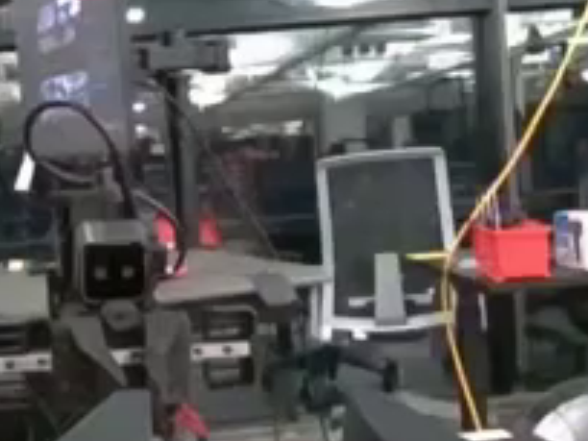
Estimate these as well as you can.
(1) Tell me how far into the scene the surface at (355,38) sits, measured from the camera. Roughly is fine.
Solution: 3.8 m
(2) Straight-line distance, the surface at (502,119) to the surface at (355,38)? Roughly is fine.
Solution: 0.7 m
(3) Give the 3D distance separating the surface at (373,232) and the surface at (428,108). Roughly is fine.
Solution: 0.6 m
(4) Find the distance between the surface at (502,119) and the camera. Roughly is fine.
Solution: 3.9 m
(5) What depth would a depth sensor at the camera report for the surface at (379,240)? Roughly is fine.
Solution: 3.6 m
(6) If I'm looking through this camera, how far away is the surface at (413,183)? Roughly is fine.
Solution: 3.6 m
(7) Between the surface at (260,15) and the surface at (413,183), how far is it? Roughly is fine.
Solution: 0.9 m
